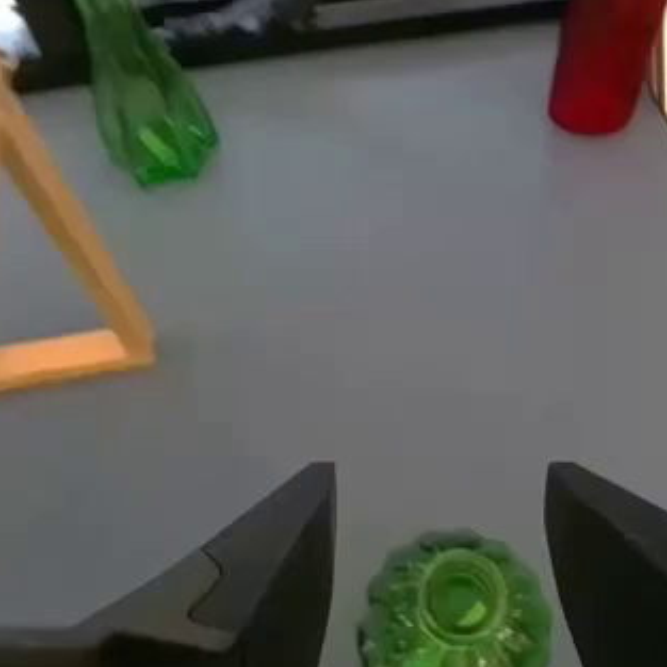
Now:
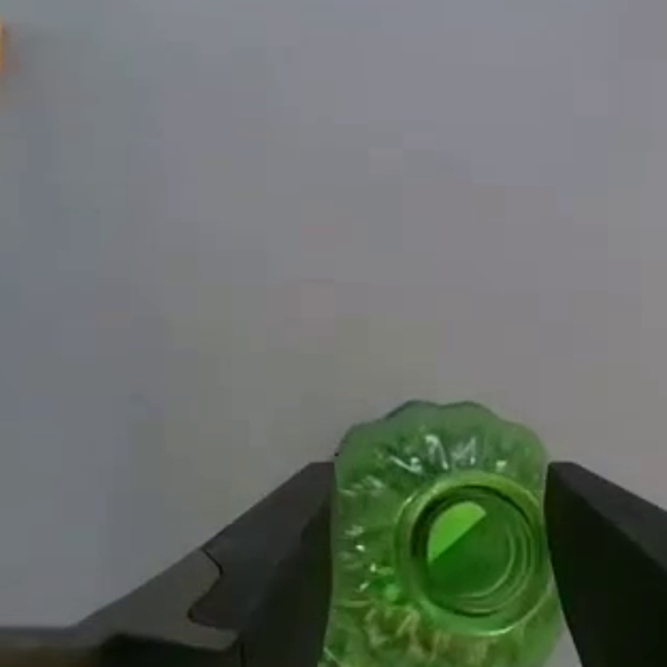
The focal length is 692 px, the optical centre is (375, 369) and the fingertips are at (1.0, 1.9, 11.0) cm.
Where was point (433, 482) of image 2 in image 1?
[435, 555]
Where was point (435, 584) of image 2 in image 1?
[443, 621]
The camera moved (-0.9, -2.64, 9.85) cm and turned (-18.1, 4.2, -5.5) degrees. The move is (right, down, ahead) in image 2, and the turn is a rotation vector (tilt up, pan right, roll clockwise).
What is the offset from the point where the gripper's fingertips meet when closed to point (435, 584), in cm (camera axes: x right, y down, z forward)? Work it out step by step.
In image 1: (443, 621)
Lens distortion: small
Corrected for the turn = (443, 621) rotated by (18.1, -4.2, 5.5) degrees = (376, 394)
Parallax in y = 394 - 584 = -190 px
Pixels from centre = 394 - 369 = 25 px
Depth = (focal length × move down - pixels from centre × move ahead) / parallax = (692 × (-2.64) - 25 × 9.85) / (-190) = (-1826.88 - 246.25) / (-190) = -2073.13 / (-190) = 10.9 cm
Right of the camera = (x - centre x) × depth / focal length = (435 - 375) × 10.9 / 692 = 0.9 cm
Down from the camera = (y - centre y) × depth / focal length = (584 - 369) × 10.9 / 692 = 3.4 cm
From the fingertips = (right, down, depth) - fingertips = (0.9, 3.4, 10.9) - (1.0, 1.9, 11.0) = (-0.1, 1.5, -0.1) cm
Would closing now pinch that exact spot? maybe
